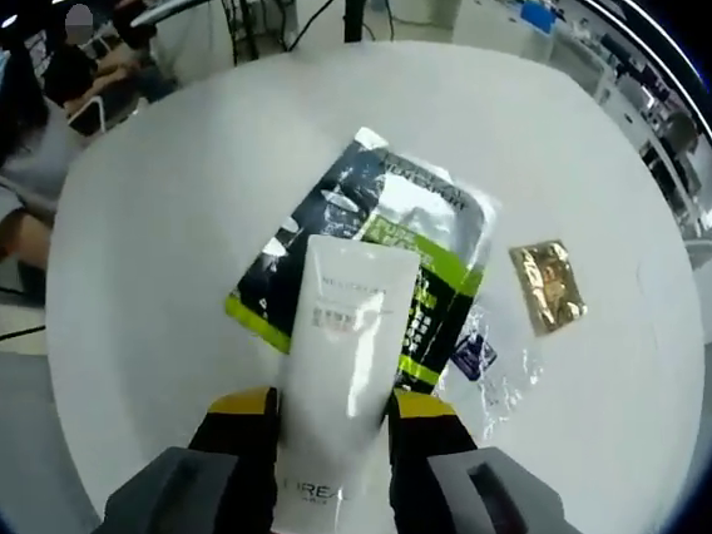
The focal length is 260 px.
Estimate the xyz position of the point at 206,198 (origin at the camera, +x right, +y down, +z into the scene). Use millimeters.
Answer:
(-103, -49, 159)

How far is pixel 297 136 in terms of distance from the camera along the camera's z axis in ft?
0.612

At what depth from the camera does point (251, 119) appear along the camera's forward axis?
0.634ft

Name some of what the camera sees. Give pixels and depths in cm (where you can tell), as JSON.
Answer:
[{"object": "white tube", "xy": [341, 350], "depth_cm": 11.4}, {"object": "clear wrapper", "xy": [503, 369]}, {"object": "gold foil packet", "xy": [548, 285], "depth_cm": 15.8}, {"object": "white table", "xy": [163, 225], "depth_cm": 14.9}, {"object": "black-and-green sachet", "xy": [414, 217], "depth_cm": 16.2}]

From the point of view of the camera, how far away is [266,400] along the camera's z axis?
0.091 m

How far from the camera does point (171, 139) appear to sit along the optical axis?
0.597 feet

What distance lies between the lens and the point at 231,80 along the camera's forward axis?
22.3 centimetres

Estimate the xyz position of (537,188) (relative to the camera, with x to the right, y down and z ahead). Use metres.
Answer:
(0.167, -0.072, 0.195)

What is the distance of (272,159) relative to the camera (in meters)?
0.175

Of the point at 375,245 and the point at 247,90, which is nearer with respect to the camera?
the point at 375,245

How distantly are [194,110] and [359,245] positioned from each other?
22.8 centimetres

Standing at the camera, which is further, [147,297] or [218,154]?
[218,154]

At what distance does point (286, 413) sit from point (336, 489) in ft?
0.149

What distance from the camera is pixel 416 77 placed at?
0.246 meters

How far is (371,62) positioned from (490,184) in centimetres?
21.2

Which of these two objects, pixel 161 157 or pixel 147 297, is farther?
pixel 161 157

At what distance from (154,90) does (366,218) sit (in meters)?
1.553

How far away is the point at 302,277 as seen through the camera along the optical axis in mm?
135
